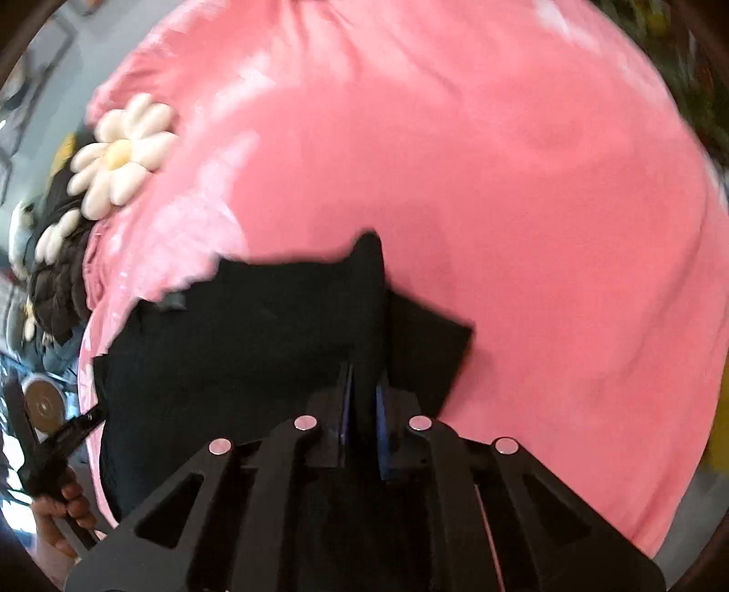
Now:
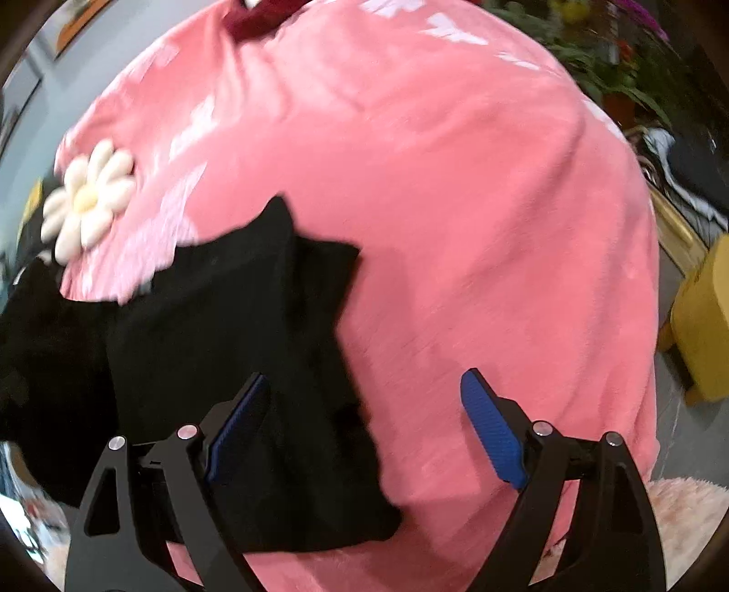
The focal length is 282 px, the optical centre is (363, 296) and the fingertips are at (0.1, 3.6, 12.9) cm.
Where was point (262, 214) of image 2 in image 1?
[348, 256]
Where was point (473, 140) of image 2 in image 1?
[608, 182]
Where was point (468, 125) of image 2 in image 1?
[602, 161]
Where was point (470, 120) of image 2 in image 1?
[604, 155]
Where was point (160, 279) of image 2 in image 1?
[197, 296]
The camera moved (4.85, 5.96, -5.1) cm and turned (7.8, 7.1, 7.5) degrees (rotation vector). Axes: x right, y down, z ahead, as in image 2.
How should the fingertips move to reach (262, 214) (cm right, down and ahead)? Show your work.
Same point in image 1: (348, 256)
Lens distortion: too large to triangulate
Depth by eye: about 21.8 cm
Right of the camera: about -8.4 cm
Down from the camera: about -6.9 cm
Offset = (right, down, depth) - fingertips = (-8.4, -6.9, 21.8) - (0.1, 3.6, 12.9) = (-8.5, -10.5, 8.9) cm
Between the fingers? no
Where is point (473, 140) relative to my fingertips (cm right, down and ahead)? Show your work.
Same point in image 1: (608, 182)
Lens distortion: too large to triangulate
Depth by eye: about 20.9 cm
Right of the camera: about 9.9 cm
Down from the camera: about -13.9 cm
Offset = (right, down, depth) - fingertips = (9.9, -13.9, 20.9) - (0.1, 3.6, 12.9) = (9.8, -17.5, 8.0) cm
Between the fingers? no
